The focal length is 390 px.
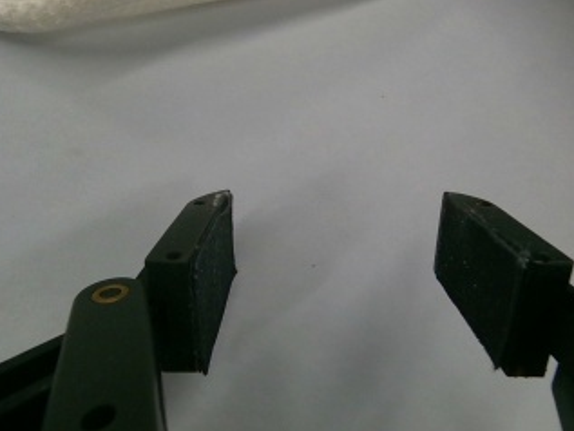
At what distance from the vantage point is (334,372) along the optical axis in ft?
0.404

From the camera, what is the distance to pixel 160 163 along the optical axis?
13.0 cm

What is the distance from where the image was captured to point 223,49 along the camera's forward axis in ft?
0.494

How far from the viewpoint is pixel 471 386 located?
132mm

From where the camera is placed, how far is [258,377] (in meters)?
0.117

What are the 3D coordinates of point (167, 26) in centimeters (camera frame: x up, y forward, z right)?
(7.0, 14.7, -4.4)

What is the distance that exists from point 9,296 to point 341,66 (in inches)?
5.53

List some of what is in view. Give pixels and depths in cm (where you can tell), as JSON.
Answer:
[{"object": "bag", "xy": [58, 11]}, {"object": "bare pale sheet", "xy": [321, 125], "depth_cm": 15.2}]

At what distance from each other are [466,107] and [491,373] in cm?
11.1

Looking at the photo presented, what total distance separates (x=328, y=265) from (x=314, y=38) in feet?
0.313

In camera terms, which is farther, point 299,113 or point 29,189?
point 299,113

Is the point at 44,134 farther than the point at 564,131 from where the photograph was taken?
No

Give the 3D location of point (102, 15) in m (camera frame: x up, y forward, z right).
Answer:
(0.069, 0.137, -0.064)

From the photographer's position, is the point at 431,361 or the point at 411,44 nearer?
the point at 431,361

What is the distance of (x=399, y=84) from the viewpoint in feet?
0.551

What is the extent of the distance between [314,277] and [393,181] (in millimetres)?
52

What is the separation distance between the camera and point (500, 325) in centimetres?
7.2

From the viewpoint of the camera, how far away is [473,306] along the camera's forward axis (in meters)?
0.081
